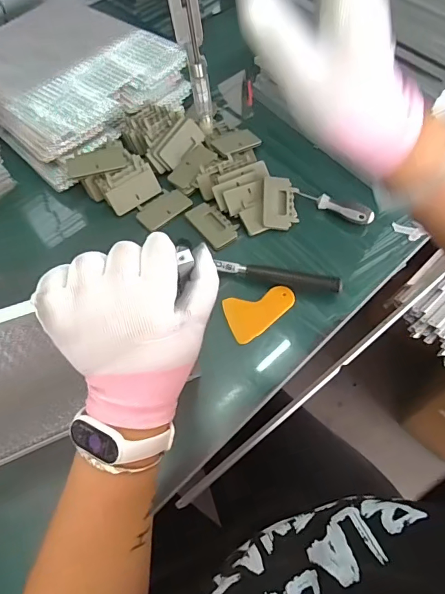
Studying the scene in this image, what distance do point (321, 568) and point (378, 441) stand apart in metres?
1.01

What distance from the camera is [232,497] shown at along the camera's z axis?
2.285ft

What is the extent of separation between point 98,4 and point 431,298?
0.95 m

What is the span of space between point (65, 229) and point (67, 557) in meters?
1.19

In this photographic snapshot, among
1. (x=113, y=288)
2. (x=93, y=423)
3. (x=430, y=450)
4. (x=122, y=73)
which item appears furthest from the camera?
(x=430, y=450)

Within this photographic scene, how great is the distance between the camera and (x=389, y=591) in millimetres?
260

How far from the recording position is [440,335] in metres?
0.76

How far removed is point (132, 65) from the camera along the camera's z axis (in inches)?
28.11

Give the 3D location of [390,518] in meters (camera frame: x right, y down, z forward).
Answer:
(0.110, 0.144, 0.276)

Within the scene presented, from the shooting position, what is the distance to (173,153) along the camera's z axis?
700 millimetres

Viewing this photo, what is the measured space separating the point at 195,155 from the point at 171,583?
0.68 meters

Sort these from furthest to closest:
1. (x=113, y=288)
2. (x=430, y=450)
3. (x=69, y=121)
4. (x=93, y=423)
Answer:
1. (x=430, y=450)
2. (x=69, y=121)
3. (x=93, y=423)
4. (x=113, y=288)

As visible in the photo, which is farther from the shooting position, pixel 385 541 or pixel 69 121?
pixel 69 121

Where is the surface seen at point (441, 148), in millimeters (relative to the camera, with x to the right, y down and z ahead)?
(148, -101, 287)

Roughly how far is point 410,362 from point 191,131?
3.680ft

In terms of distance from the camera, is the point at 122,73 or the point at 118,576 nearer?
the point at 118,576

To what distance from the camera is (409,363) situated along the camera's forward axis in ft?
4.73

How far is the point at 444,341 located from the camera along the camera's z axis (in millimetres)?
748

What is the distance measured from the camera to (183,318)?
28.7 centimetres

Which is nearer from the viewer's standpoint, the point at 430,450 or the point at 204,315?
the point at 204,315

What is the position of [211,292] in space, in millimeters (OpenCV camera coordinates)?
(-8, -3, 307)

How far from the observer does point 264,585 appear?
0.951 feet

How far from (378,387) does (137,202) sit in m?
1.16
